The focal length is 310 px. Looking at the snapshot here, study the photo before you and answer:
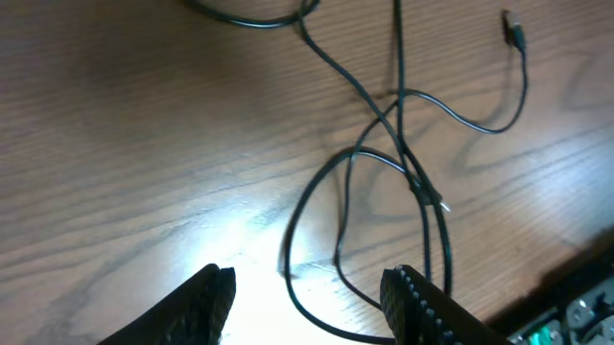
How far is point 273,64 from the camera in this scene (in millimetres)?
207

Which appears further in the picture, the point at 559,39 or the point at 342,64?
the point at 559,39

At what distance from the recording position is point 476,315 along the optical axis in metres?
0.29

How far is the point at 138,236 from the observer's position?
0.19 m

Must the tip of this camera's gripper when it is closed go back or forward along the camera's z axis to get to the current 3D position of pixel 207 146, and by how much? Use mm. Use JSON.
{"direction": "forward", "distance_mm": 105}

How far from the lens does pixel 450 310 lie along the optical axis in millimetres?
66

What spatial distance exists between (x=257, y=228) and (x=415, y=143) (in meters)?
0.14

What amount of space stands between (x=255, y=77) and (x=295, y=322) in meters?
0.18

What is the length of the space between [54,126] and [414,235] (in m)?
0.26

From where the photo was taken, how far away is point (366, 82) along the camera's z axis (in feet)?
0.75

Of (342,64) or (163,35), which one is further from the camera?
(342,64)

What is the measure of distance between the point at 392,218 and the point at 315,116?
0.10 meters

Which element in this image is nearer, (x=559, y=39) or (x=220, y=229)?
(x=220, y=229)

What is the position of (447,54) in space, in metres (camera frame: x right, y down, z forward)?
(0.111, -0.096, 0.250)

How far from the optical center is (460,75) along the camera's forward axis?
256 mm

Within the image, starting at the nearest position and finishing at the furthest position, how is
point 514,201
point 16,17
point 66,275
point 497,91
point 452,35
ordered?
point 16,17 → point 66,275 → point 452,35 → point 497,91 → point 514,201

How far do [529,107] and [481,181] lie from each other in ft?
0.28

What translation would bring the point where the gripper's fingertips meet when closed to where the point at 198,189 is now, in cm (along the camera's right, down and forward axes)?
(-7.1, -2.3, 10.6)

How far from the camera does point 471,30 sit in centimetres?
25.4

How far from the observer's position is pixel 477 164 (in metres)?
0.27

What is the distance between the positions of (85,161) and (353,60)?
184 mm

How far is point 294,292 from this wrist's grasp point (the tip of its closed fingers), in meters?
0.15

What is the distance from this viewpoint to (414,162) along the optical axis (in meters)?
0.25

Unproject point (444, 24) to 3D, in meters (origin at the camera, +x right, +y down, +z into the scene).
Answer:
(0.108, -0.118, 0.246)

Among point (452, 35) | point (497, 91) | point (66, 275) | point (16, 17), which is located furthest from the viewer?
point (497, 91)

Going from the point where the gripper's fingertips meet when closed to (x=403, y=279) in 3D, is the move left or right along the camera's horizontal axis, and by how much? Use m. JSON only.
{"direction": "right", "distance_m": 0.027}

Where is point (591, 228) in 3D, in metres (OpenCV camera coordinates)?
(0.302, 0.059, 0.330)
